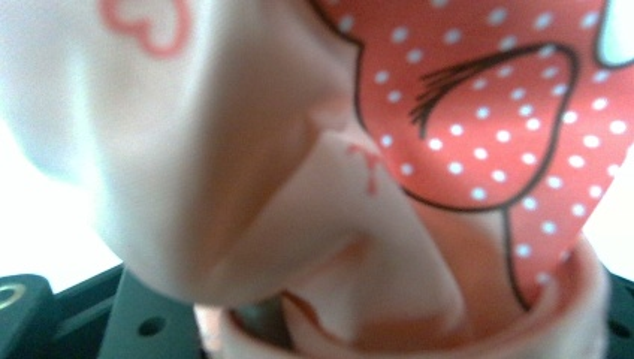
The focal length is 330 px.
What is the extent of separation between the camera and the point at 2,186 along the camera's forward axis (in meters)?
0.240
